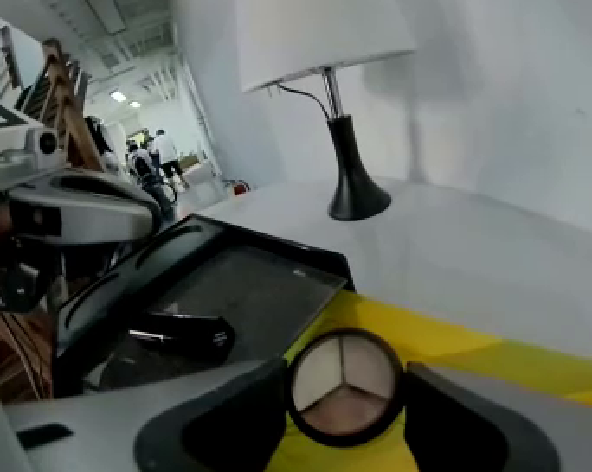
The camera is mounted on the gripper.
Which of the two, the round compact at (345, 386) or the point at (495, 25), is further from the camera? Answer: the point at (495, 25)
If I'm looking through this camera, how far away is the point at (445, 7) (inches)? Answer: approximately 8.3 in
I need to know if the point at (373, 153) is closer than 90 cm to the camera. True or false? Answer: true
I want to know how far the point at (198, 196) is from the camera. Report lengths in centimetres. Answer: approximately 374.1 cm
